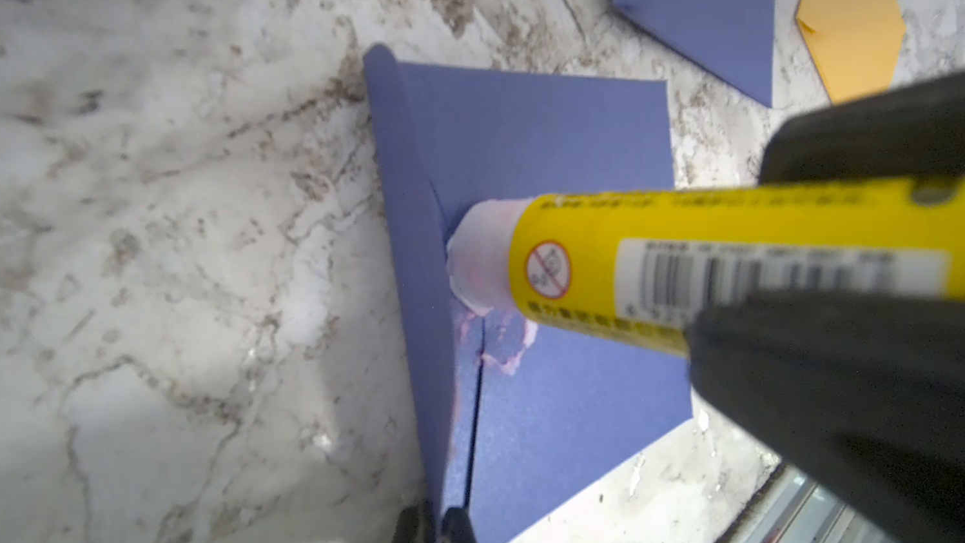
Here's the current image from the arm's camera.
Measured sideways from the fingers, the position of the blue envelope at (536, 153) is 2.8 cm to the right.
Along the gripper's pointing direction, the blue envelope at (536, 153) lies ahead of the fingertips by 4.9 cm.
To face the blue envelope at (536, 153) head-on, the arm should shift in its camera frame up.
